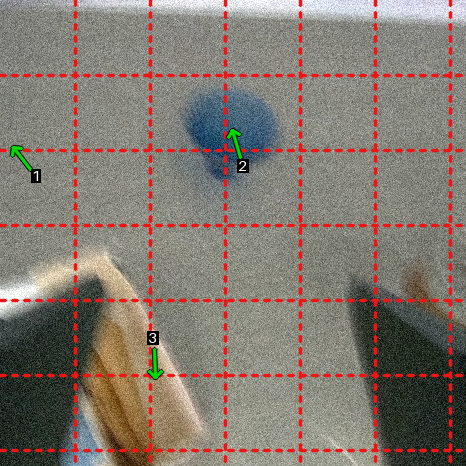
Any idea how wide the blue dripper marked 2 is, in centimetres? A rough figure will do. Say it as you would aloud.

nine centimetres

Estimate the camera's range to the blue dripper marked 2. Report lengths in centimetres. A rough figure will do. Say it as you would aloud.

forty-six centimetres

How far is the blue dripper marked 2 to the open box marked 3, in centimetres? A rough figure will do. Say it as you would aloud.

twenty-nine centimetres

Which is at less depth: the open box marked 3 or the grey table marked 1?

the open box

